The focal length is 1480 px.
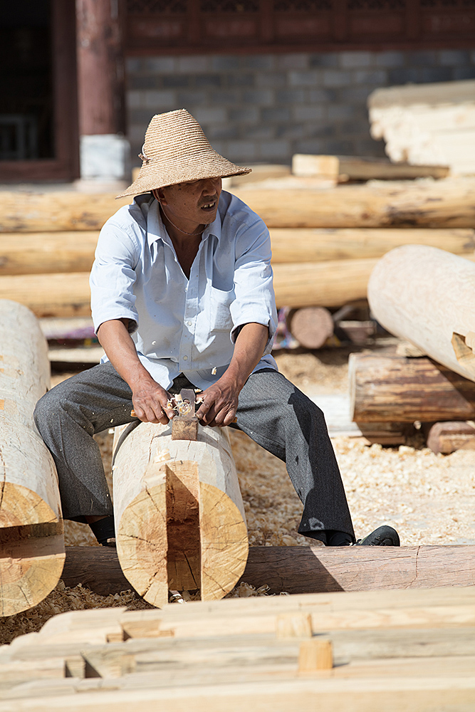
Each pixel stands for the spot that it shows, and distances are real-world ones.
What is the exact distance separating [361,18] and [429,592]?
56.5ft

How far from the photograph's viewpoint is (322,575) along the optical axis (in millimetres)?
5285

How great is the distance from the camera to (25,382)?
22.0ft

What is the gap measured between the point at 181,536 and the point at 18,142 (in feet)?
82.1

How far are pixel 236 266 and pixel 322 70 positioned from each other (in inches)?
585

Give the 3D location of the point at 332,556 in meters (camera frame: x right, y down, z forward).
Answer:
(0.34, 0.72, 5.30)

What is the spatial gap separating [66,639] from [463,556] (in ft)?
6.30

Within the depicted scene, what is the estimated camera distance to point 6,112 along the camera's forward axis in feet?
104

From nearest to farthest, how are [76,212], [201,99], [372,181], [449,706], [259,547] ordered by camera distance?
[449,706] → [259,547] → [76,212] → [372,181] → [201,99]

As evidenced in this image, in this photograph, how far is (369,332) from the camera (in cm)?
1420

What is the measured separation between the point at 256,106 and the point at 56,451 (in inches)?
613

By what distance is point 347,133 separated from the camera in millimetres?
21141

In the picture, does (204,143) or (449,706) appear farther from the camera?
(204,143)

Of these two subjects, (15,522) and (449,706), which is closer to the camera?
(449,706)

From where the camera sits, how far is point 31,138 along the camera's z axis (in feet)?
98.4

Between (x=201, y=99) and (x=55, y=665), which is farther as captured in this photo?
(x=201, y=99)

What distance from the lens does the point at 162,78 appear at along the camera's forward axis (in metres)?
20.5

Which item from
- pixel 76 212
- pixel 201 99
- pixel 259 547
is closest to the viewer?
pixel 259 547

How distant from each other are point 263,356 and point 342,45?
14.6 metres

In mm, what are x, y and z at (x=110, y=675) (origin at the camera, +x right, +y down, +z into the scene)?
(-317, 795, 3689)

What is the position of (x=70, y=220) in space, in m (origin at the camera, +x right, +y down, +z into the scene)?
(-1.36, -1.11, 12.09)

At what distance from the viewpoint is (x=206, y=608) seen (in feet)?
13.3

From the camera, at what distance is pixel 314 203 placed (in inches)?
490
